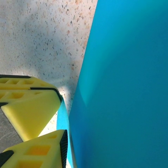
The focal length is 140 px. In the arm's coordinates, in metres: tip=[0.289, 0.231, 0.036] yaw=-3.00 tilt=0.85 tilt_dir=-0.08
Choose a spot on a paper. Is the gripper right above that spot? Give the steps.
Paper: at (135, 88)
Going straight down, the gripper lands at: (99, 125)
Offset right in the picture ≈ 0.024 m
Offset up in the picture ≈ 0.036 m
Picture right, in the arm's axes = (cos(yaw), sin(yaw)) = (cos(-3.00), sin(-3.00)) = (-0.990, -0.141)
Picture up, in the arm's axes = (-sin(yaw), cos(yaw)) = (0.141, -0.990)
Move = offset right × picture right + offset up × picture up = 0.024 × (-0.990, -0.141) + 0.036 × (0.141, -0.990) = (-0.019, -0.039) m
New position = tip + move = (0.289, 0.231) + (-0.019, -0.039) = (0.270, 0.192) m
Length of the move = √((-0.019)² + (-0.039)²) = 0.043 m
Lined up (within 0.02 m)? 0.043 ≥ 0.02, so no
